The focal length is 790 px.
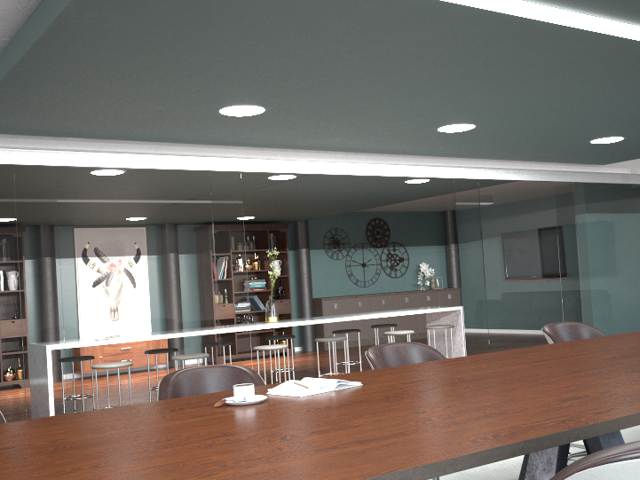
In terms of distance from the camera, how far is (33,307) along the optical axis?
15.4 ft

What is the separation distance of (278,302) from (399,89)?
7.98 metres

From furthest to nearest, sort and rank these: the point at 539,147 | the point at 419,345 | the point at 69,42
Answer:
the point at 539,147 → the point at 419,345 → the point at 69,42

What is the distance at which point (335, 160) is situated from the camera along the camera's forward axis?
231 inches

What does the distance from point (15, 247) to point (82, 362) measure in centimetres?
79

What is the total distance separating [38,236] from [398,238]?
9.52m

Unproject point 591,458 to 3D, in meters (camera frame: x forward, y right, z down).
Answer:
(1.35, 0.47, 0.38)

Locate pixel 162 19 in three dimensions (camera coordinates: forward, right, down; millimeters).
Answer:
(2811, -554, -779)

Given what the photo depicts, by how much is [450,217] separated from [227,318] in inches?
368

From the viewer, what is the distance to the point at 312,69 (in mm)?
3580

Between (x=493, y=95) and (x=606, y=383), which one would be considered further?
(x=493, y=95)

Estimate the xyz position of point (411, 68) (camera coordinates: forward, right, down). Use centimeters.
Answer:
(366, 42, -79)

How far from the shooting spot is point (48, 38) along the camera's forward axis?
2954 millimetres

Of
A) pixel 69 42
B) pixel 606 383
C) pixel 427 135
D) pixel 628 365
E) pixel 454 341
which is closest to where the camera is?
pixel 606 383

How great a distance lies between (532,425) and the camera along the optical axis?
5.95ft

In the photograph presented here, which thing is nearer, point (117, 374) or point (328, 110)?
point (328, 110)

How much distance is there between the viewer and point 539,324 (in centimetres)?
710

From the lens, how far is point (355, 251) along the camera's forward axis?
43.4ft

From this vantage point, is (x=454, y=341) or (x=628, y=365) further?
(x=454, y=341)

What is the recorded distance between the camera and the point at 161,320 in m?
5.14

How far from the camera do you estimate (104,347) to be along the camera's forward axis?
16.1 ft

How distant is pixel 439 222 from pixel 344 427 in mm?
12594

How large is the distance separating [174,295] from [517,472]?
8.00 ft
